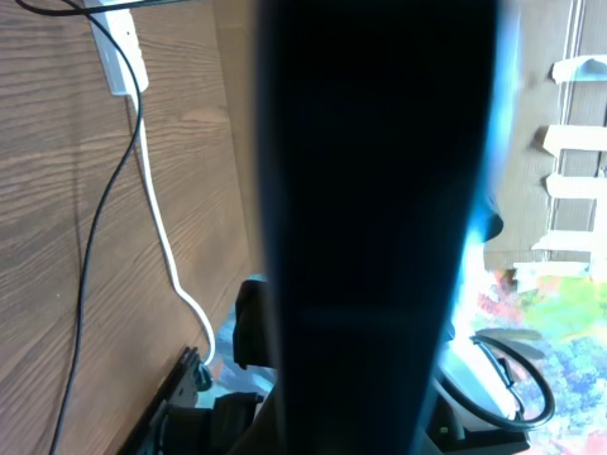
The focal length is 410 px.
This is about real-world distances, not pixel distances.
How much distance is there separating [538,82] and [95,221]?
887 mm

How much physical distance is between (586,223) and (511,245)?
18.0 centimetres

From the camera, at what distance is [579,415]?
1161 mm

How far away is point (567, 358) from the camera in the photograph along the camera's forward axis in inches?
43.33

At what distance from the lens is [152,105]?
622 mm

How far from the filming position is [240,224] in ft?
3.265

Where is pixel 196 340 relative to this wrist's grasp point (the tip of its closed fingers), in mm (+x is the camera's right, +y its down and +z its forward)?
(-194, 168, 647)

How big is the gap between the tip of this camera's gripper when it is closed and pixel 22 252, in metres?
0.396

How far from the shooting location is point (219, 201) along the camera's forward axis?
0.874 meters

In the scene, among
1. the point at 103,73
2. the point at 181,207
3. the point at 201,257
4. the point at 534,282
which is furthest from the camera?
the point at 534,282

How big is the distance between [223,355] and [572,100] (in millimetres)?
922

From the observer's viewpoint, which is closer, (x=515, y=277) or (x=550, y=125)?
(x=550, y=125)

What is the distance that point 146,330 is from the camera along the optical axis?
0.585m

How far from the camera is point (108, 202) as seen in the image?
0.515m

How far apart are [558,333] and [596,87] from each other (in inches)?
25.36

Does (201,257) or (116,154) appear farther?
(201,257)

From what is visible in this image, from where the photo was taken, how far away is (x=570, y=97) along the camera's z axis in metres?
0.855

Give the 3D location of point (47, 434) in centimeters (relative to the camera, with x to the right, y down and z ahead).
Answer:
(-24.9, 20.2, 41.0)

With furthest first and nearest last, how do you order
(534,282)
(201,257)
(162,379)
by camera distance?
1. (534,282)
2. (201,257)
3. (162,379)

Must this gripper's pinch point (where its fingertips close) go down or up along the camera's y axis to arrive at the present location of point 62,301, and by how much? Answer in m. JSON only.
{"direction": "down", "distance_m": 0.043}

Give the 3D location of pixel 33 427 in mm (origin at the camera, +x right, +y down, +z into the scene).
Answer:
(-253, 188, 396)

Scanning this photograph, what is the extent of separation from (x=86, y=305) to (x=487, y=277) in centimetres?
94.2

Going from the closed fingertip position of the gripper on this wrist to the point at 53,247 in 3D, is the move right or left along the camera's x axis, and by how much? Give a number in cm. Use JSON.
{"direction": "left", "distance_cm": 25.7}

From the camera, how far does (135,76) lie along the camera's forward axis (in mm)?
540

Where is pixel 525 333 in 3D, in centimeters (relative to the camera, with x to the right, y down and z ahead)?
(61.8, 29.4, 110.7)

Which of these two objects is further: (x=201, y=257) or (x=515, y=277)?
(x=515, y=277)

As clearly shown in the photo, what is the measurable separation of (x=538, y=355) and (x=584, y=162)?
1.822 feet
